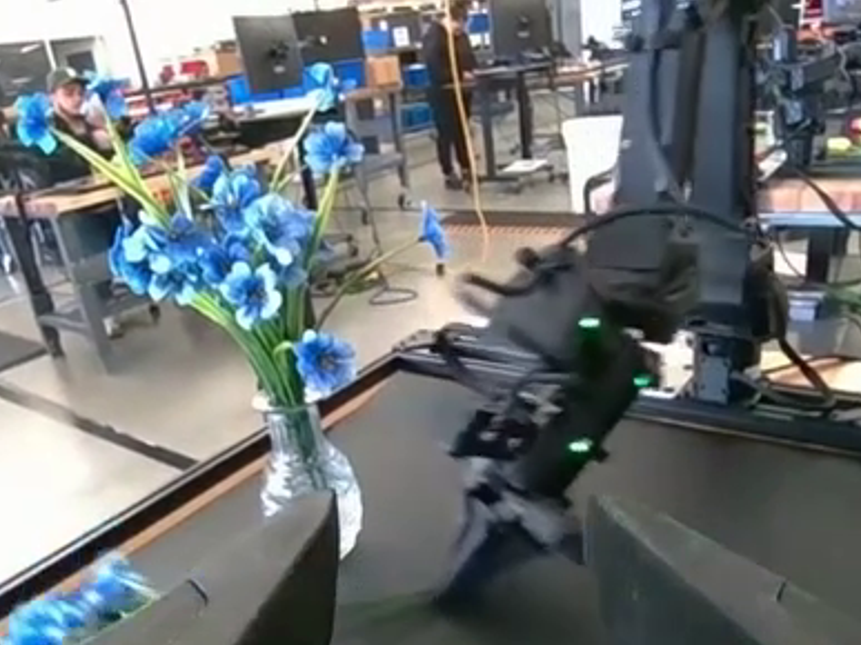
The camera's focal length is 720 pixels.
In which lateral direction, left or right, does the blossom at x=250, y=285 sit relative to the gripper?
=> That's left.
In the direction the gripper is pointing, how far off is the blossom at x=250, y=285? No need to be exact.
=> Close to 270 mm.
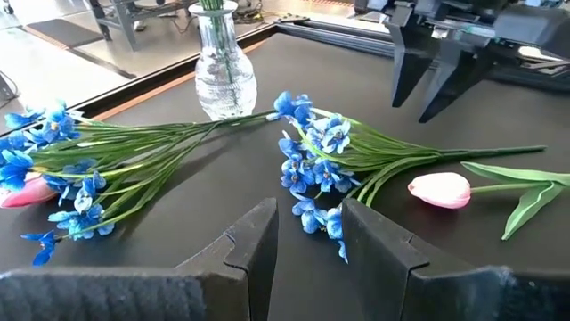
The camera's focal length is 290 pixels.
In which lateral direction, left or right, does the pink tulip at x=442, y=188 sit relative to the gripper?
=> That's right.
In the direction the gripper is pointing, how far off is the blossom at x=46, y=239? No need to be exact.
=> Close to 76 mm.
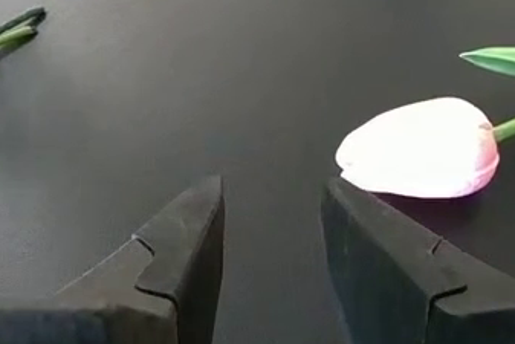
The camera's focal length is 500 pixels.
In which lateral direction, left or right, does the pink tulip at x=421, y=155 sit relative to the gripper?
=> That's right.
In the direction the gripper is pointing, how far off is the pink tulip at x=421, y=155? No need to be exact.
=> Close to 38 mm.
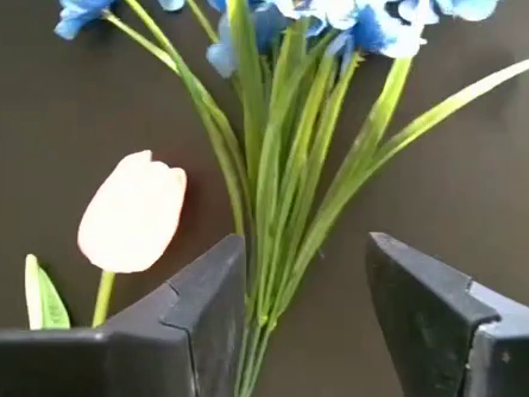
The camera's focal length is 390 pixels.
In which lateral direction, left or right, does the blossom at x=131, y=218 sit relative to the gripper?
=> That's left.
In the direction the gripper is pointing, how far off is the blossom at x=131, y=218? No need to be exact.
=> Close to 33 mm.
